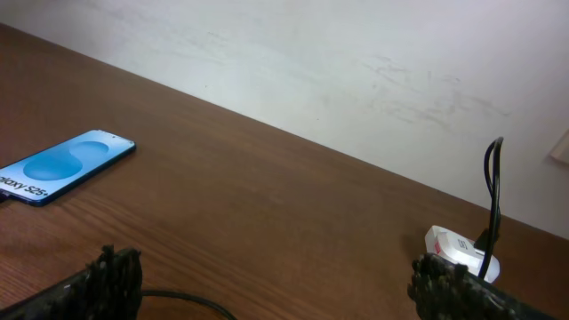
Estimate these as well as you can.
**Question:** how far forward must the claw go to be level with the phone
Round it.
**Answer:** 21 cm

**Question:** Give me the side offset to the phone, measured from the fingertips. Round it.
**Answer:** 27 cm to the left

